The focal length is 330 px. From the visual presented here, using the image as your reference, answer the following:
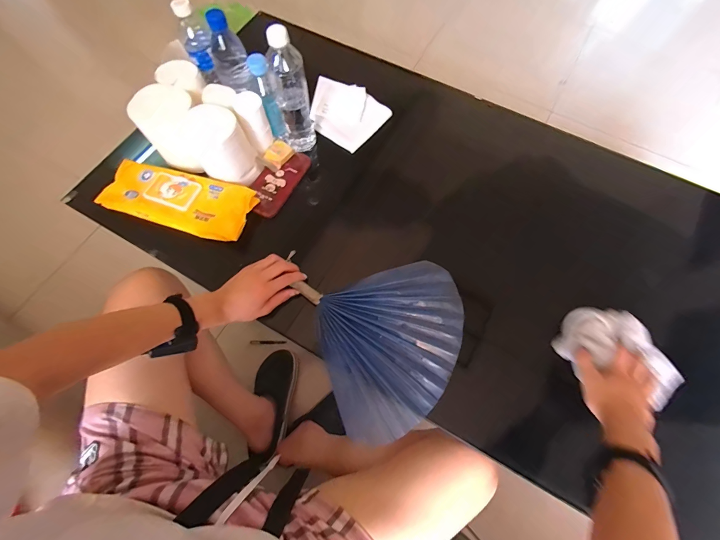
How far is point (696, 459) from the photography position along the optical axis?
1.794 ft

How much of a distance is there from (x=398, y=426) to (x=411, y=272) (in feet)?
0.853

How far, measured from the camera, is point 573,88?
7.167 feet

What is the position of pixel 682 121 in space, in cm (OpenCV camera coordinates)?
(185.2, -85.4, 187.8)

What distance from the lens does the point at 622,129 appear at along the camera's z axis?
2081 mm

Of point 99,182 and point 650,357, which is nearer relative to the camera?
point 650,357

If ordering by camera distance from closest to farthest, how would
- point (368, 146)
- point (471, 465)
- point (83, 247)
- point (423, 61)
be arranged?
point (471, 465) < point (368, 146) < point (83, 247) < point (423, 61)

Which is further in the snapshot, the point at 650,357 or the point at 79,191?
the point at 79,191

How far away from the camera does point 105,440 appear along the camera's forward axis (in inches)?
18.98

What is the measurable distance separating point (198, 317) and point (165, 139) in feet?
1.197

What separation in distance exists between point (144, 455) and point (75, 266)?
33.58 inches

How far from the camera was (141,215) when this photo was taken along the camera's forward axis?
2.009ft

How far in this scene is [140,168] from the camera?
25.48 inches

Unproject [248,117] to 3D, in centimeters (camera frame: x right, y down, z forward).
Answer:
(-20.7, -28.4, 60.7)

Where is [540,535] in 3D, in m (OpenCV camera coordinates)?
(0.314, 0.462, 0.569)

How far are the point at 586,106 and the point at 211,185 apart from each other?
2554mm

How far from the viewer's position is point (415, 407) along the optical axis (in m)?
0.530

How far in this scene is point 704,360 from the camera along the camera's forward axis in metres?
0.597

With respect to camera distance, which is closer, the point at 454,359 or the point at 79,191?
the point at 454,359

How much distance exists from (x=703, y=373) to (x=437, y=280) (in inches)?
19.90

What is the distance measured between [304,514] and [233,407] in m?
0.323

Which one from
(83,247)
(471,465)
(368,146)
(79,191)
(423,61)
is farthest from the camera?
(423,61)

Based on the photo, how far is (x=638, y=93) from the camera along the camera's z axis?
202.0cm
